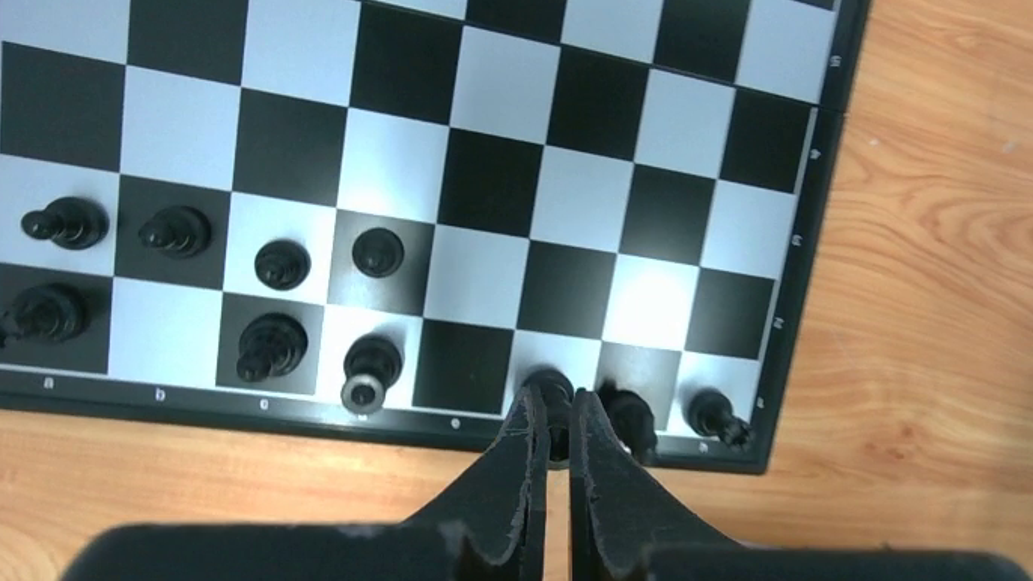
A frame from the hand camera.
### A puck slides from the black pawn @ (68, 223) horizontally toward the left border of the image. Will it go over the image's central vertical line?
No

### Nudging the black pawn so it sits nearer the image's vertical centre line means moving it which way, left or right?
Right

